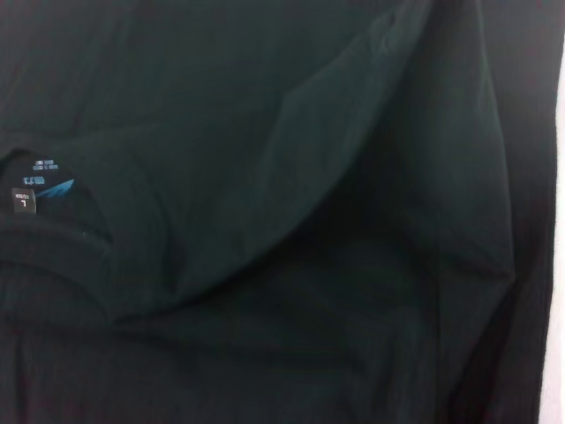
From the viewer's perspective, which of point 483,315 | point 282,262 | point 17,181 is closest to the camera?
point 483,315

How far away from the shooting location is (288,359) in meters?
0.225

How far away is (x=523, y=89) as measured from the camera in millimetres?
251

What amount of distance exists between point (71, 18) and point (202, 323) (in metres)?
0.273

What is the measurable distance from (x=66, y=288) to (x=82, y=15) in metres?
0.218

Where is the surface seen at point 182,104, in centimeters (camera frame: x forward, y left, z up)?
(31.8, 6.3, 6.5)

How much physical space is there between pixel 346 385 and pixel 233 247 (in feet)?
0.283

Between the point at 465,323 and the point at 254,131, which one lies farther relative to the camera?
the point at 254,131

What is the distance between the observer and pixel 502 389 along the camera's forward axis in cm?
19.6

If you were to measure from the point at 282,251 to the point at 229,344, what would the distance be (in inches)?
1.94

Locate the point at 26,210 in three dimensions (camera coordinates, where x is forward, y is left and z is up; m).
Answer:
(0.319, 0.154, 0.002)

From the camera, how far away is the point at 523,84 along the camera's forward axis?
0.825ft

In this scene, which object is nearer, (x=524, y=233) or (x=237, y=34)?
(x=524, y=233)

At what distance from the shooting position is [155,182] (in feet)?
0.969

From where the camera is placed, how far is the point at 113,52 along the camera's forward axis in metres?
0.362

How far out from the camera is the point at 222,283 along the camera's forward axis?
253mm

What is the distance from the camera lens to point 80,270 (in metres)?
0.284
